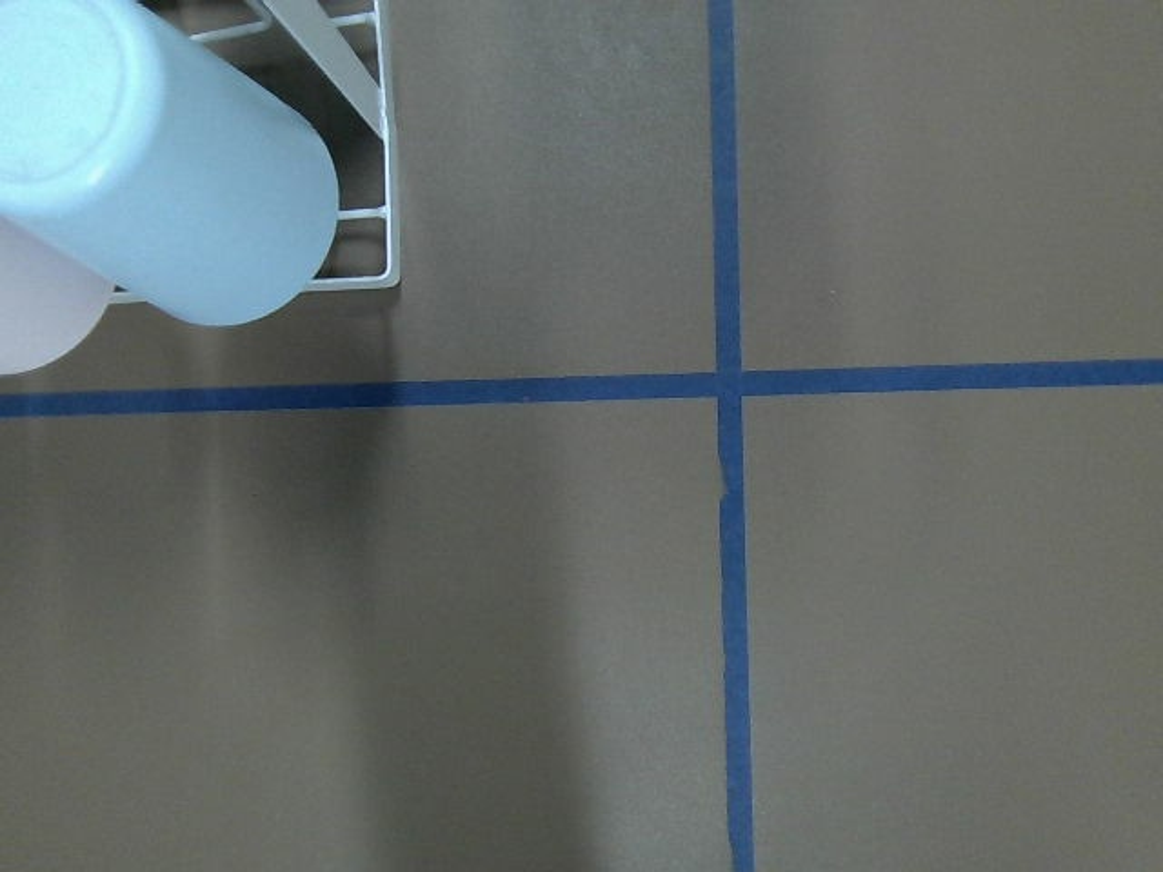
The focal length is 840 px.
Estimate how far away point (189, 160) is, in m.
0.20
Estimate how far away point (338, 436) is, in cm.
34.4
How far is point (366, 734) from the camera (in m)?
0.34
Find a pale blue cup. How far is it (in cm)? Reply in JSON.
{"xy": [151, 162], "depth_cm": 18.7}
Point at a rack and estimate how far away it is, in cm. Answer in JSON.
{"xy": [373, 99], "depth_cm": 32.1}
